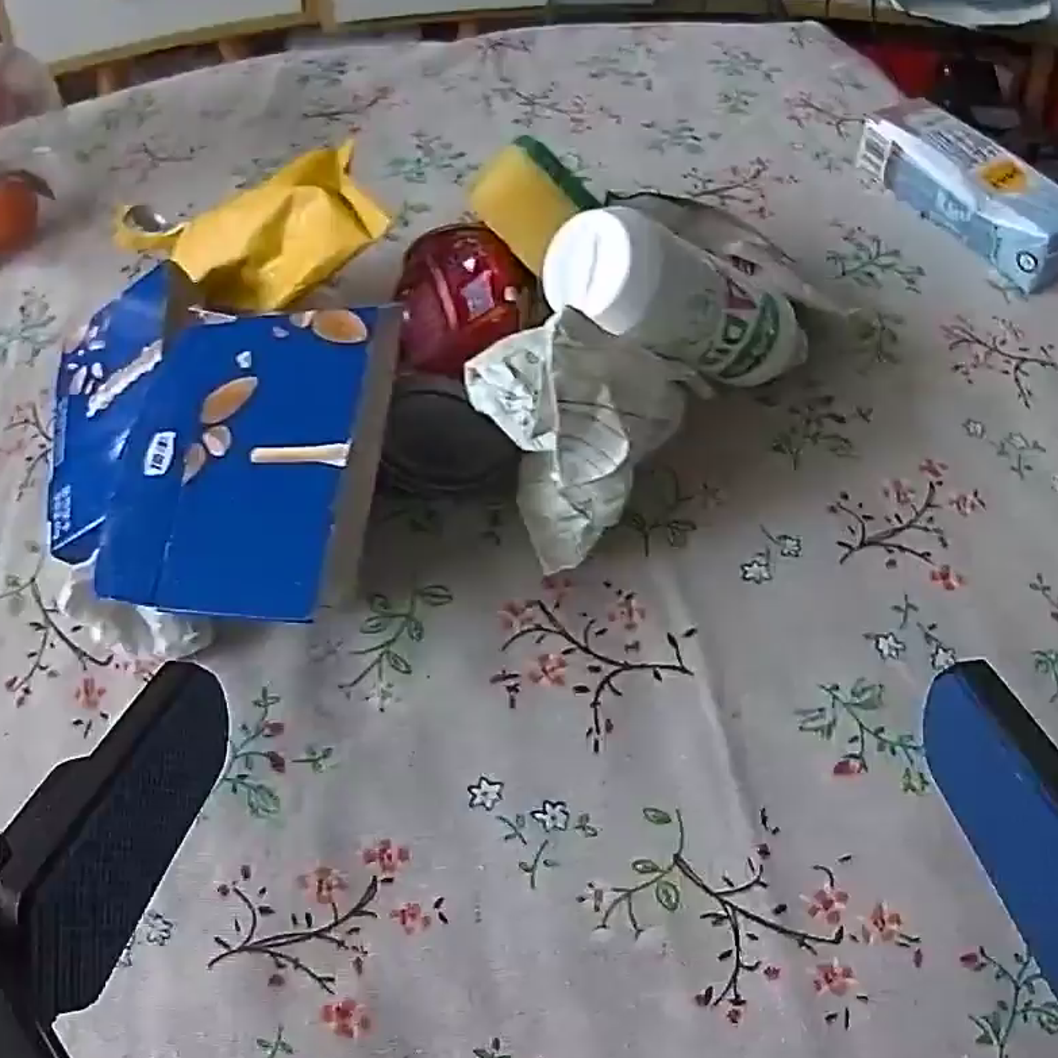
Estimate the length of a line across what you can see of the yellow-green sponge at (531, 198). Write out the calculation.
True size ≈ 3.4 cm
Edges: (497, 234), (565, 165)
Size in pixels = √((565 − 497)² + (234 − 165)²) = 97 px
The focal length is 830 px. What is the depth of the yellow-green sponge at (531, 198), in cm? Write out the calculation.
Depth = focal length × true size / size in pixels = 830 × 3.4 / 97 = 29.1 cm
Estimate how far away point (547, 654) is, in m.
0.252
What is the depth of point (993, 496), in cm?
29.2
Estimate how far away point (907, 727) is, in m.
0.234
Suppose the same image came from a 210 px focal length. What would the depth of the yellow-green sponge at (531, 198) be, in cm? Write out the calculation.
Depth = focal length × true size / size in pixels = 210 × 3.4 / 97 = 7.4 cm
